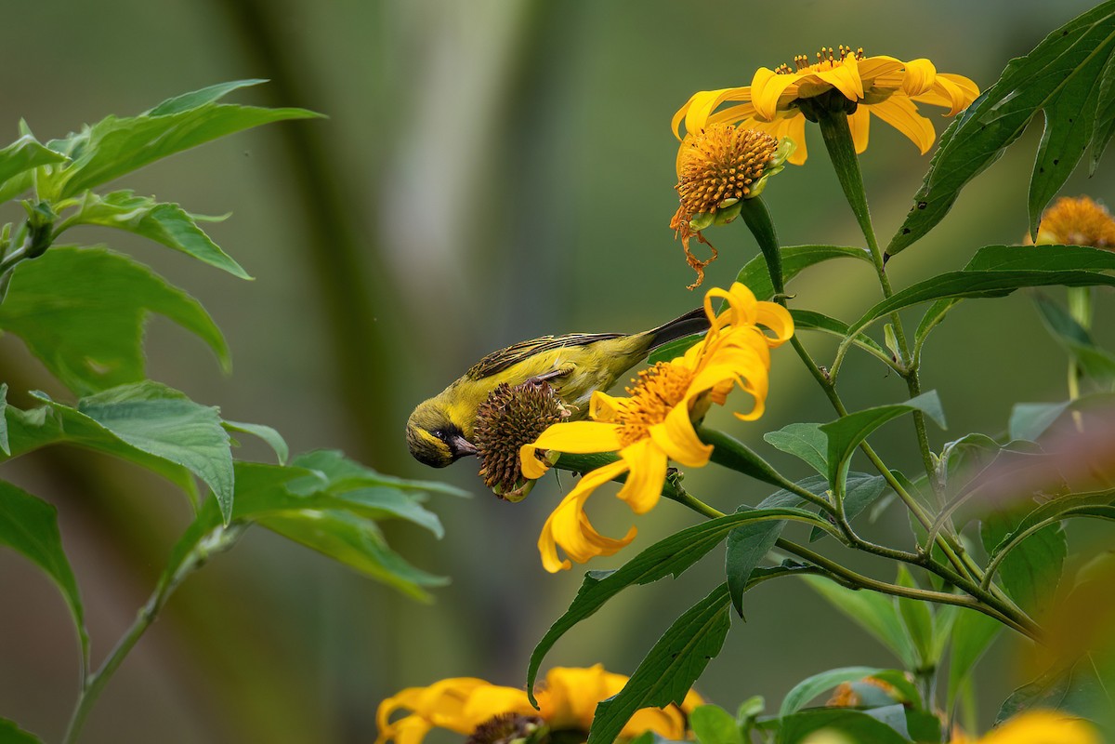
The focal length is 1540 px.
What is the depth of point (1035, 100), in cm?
51.8
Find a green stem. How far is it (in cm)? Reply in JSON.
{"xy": [860, 212], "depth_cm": 52.8}
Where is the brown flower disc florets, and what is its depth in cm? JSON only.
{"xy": [512, 430], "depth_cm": 51.2}
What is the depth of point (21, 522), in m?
0.668
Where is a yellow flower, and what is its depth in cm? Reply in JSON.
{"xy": [848, 83], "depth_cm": 51.1}
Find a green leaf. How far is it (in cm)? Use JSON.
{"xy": [651, 571], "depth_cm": 50.4}
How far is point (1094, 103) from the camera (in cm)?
52.5
